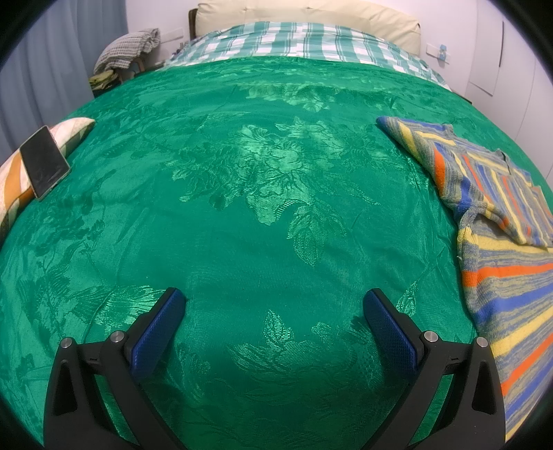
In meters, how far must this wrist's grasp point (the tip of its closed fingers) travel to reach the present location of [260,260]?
0.03

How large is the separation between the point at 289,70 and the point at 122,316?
0.52 m

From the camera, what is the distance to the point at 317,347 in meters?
0.08

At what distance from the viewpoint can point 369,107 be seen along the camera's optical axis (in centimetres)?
23.8

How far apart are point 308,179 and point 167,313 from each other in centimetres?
11.5

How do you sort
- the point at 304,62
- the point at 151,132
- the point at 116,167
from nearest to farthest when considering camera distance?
the point at 116,167
the point at 151,132
the point at 304,62

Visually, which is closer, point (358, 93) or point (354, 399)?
point (354, 399)

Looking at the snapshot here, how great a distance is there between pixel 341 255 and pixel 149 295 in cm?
10.2

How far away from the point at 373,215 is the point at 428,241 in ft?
0.14

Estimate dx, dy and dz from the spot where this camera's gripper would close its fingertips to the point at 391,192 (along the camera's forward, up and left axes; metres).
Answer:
(0.002, 0.060, -0.085)

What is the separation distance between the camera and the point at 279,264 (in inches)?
4.11

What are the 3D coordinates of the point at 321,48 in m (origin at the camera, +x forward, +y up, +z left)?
(0.774, 0.914, -0.251)

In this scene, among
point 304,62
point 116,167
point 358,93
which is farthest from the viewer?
point 304,62

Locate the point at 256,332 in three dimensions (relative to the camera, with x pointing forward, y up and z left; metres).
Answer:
(0.084, -0.045, 0.007)

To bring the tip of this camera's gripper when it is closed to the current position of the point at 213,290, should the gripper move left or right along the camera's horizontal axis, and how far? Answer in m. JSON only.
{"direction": "left", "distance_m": 0.028}

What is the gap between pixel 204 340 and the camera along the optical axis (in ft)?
0.27

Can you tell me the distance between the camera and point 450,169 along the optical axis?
0.13m

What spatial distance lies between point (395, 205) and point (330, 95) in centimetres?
21.4

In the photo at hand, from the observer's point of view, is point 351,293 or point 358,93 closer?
point 351,293

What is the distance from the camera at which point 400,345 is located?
5.8 cm

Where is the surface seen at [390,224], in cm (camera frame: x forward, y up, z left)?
(11.8, 0.3, -7.4)

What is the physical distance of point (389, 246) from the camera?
0.358 feet

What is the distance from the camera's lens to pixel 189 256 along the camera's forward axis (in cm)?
10.7

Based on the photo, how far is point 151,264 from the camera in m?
0.10

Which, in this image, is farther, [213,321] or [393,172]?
[393,172]

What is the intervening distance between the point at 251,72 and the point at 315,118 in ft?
0.98

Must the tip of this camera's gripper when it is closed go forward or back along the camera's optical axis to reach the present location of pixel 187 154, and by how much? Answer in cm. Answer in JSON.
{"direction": "forward", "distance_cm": 3.4}
